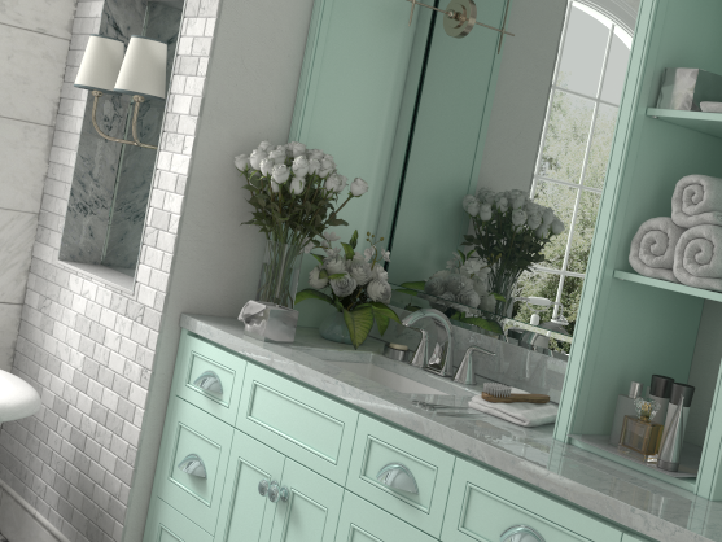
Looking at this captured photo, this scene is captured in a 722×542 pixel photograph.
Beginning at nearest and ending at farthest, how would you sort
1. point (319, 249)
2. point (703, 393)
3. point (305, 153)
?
point (703, 393) < point (305, 153) < point (319, 249)

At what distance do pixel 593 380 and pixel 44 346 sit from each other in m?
2.55

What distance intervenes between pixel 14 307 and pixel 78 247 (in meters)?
0.43

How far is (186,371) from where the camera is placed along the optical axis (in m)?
3.88

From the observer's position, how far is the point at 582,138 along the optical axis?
3.53m

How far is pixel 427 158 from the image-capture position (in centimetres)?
413

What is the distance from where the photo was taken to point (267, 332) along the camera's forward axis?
12.0ft

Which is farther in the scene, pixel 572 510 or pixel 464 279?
pixel 464 279

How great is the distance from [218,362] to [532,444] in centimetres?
128

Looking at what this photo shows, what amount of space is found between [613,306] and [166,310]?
5.39ft

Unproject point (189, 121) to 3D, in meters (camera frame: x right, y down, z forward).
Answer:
(-0.57, -0.50, 3.89)

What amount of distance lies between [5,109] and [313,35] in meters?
1.44

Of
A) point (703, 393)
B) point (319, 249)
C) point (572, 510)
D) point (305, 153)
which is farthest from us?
point (319, 249)

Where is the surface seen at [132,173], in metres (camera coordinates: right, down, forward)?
(-0.91, -0.39, 4.61)

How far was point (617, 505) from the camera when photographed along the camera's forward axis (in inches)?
93.4

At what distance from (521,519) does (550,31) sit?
1750 mm

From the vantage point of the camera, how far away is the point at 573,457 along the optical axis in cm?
273

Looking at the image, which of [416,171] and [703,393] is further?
[416,171]

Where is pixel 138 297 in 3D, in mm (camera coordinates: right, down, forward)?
(-776, 92, 4050)

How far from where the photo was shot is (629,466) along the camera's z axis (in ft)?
8.95

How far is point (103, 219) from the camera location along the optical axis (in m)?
4.71

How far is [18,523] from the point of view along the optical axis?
4.68 metres
